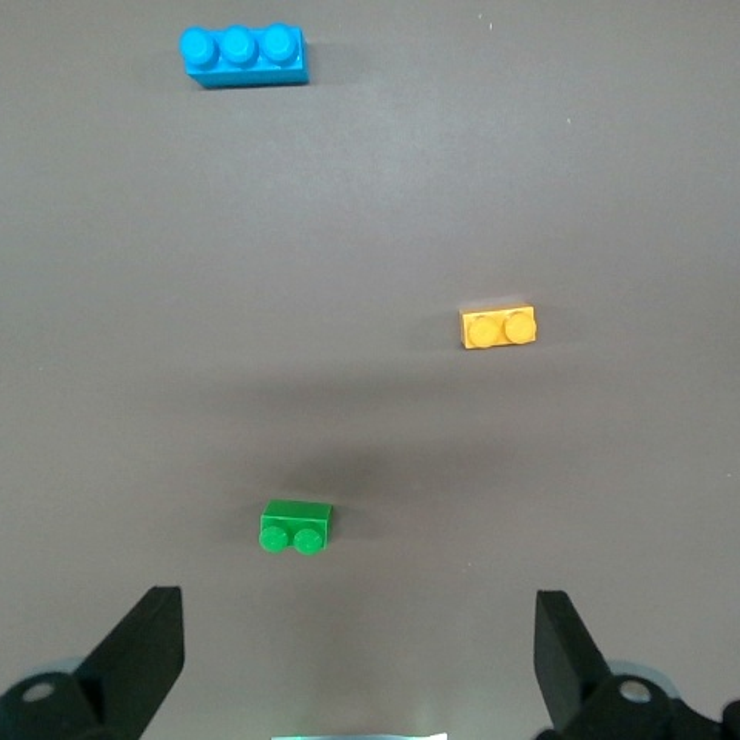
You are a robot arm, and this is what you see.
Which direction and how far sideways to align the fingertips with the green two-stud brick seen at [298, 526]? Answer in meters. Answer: 0.086 m to the left
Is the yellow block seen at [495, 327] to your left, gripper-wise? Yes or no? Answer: no
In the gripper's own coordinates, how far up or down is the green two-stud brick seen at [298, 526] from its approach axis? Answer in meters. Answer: 0.115 m down
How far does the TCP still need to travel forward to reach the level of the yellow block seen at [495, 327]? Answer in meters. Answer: 0.367 m
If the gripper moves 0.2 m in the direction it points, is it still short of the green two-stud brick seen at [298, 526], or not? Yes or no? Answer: yes
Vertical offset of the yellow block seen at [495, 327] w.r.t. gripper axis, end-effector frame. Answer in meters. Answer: 0.073 m up
